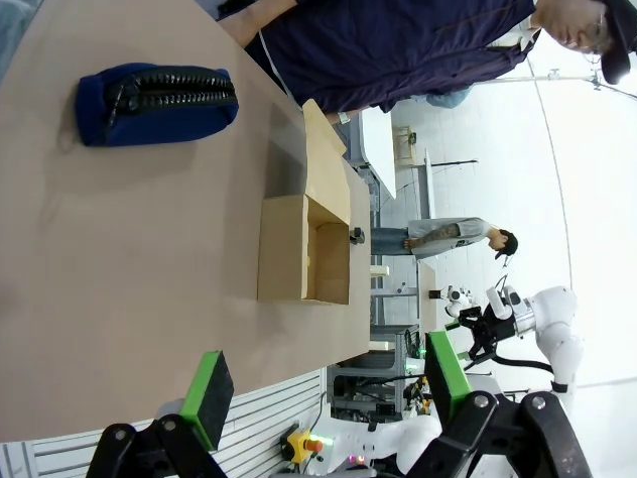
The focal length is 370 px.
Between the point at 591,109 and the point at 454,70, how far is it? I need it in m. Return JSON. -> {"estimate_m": 4.41}
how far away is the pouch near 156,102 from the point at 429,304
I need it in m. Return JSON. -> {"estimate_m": 2.79}
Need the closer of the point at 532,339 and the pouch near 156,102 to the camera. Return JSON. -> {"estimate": "pouch near 156,102"}
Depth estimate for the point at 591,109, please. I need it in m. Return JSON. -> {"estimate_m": 3.55}
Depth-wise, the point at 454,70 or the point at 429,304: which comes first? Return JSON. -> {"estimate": "point at 454,70"}
